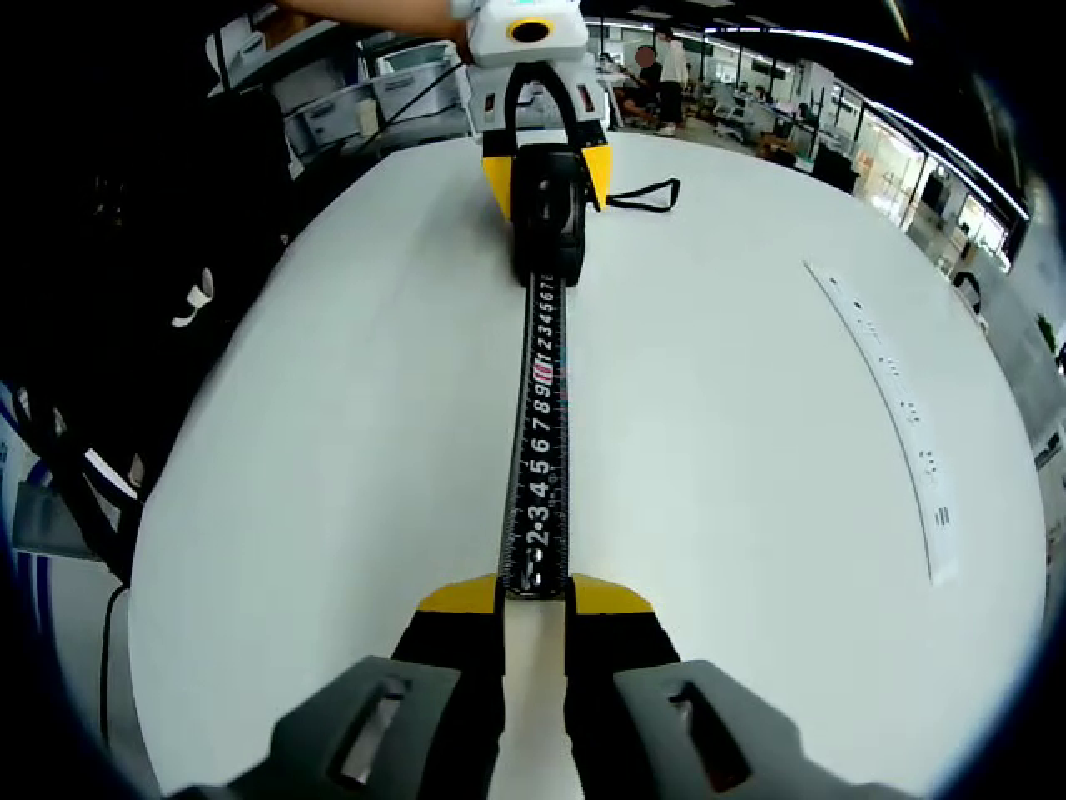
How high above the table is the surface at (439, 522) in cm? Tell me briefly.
Its height is 0.0 centimetres.
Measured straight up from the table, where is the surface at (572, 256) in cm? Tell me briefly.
It's 2.6 centimetres up.
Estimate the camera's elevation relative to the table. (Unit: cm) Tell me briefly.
The camera is at 14.2 centimetres.
